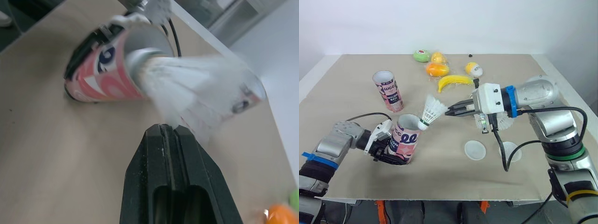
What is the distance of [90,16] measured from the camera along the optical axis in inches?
13.75

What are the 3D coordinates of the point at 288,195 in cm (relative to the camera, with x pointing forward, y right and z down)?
(45.9, 35.2, 21.1)

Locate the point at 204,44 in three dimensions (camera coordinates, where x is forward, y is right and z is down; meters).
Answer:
(0.640, 0.192, -0.239)

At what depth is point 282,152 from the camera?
0.581 m

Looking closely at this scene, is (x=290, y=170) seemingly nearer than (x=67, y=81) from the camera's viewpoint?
No

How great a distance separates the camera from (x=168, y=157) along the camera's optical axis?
6.6cm

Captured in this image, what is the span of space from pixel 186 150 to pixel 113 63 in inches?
4.57

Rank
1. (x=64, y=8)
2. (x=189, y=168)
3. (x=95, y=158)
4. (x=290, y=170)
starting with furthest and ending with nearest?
(x=290, y=170) > (x=64, y=8) > (x=95, y=158) > (x=189, y=168)

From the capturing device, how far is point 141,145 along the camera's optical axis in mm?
76

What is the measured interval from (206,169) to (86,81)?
170 mm

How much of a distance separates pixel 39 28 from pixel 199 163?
314mm

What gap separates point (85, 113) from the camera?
0.816 feet

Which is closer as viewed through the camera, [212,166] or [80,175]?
[212,166]

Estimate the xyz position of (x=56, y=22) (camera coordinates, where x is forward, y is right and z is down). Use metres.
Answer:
(0.296, -0.154, -0.148)

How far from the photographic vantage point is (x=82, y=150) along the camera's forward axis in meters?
0.223

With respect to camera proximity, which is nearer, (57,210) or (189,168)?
(189,168)

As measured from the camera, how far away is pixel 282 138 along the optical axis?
2.009ft

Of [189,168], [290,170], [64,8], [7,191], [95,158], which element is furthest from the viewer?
[290,170]

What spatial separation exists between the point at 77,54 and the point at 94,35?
3.0 centimetres

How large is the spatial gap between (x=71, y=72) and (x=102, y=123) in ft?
0.258

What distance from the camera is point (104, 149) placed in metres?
0.240

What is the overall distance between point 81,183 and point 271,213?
0.373m

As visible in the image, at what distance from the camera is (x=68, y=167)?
205mm
